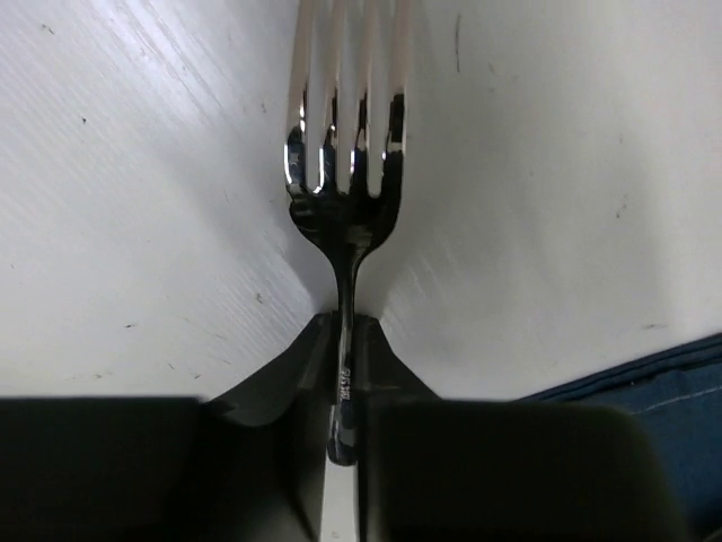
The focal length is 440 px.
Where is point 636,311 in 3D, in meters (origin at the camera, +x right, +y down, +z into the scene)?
(0.090, 0.012, 0.144)

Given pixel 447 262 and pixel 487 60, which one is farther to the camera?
pixel 447 262

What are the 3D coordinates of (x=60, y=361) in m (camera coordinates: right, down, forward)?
(-0.113, 0.033, 0.165)

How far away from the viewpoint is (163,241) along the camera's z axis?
130 millimetres

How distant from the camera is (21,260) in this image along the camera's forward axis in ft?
0.444

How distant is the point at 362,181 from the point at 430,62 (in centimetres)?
3.0

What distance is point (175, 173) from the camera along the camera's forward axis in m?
0.116

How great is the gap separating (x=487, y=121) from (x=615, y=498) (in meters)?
0.093

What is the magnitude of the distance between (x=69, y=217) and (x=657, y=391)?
20.6 cm

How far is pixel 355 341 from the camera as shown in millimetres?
117

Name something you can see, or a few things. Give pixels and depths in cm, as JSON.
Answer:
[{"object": "fork", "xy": [343, 203], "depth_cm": 11.1}]

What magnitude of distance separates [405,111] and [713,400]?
0.165 meters

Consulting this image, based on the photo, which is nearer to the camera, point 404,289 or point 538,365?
point 404,289

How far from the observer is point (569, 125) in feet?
0.349

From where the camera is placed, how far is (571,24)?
9.3 centimetres

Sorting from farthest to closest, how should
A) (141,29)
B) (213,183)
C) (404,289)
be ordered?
1. (404,289)
2. (213,183)
3. (141,29)

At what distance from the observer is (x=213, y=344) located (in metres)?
0.157

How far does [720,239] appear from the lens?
126 millimetres
